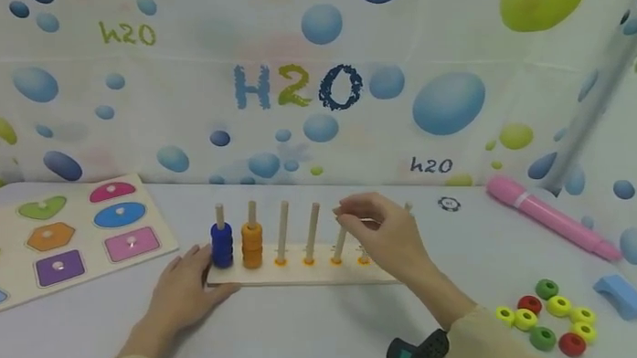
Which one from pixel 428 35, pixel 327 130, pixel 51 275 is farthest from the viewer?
pixel 327 130

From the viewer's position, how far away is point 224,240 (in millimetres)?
585

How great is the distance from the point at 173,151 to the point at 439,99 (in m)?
0.456

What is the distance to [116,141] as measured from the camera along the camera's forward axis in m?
0.716

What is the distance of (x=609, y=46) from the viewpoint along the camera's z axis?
2.263 ft

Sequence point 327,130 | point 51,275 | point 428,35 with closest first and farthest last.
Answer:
point 51,275 < point 428,35 < point 327,130

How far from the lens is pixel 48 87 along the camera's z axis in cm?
62.1

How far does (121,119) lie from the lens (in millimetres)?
691

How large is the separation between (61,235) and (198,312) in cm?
26.9

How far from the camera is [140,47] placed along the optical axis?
0.616 meters

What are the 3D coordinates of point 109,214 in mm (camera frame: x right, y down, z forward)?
(-332, 63, 684)

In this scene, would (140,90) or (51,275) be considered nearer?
(51,275)

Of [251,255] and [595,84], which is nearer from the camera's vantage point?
[251,255]

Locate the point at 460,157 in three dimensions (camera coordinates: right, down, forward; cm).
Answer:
(26.0, -4.4, 80.9)

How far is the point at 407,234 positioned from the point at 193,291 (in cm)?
27.5

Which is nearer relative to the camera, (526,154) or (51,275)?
(51,275)

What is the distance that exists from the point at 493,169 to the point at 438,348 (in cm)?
50.2

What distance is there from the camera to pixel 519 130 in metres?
0.769

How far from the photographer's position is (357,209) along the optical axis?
533 millimetres

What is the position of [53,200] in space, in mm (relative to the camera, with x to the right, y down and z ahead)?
(-433, 39, 700)

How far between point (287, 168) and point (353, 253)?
8.79 inches

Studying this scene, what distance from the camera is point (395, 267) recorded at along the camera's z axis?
0.465 meters

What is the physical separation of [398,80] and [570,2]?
0.860 ft
